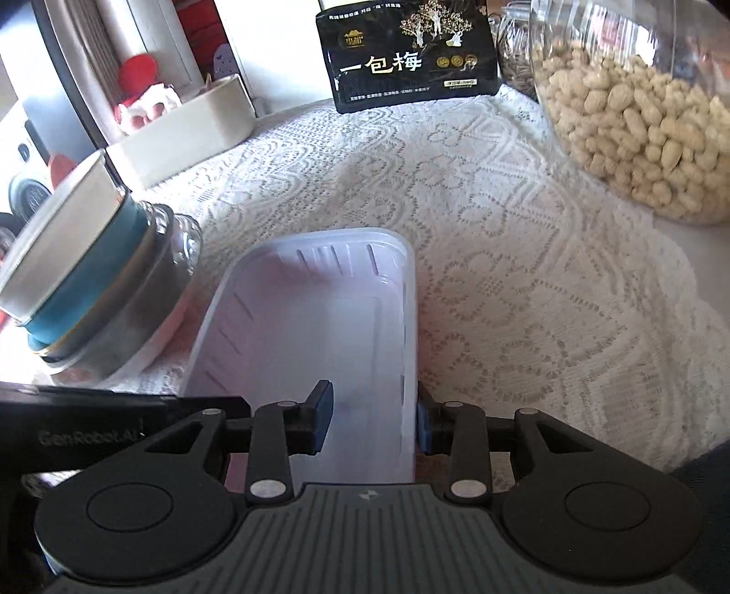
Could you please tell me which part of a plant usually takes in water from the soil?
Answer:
The roots
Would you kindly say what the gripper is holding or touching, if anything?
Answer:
The edge of a pale plastic tray
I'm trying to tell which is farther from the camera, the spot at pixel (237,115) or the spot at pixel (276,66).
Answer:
The spot at pixel (276,66)
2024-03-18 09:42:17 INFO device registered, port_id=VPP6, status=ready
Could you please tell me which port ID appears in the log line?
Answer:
VPP6
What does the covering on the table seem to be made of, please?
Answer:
It seems to be made of white, lace-like fabric.
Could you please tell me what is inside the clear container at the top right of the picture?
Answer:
Peanuts in their shells
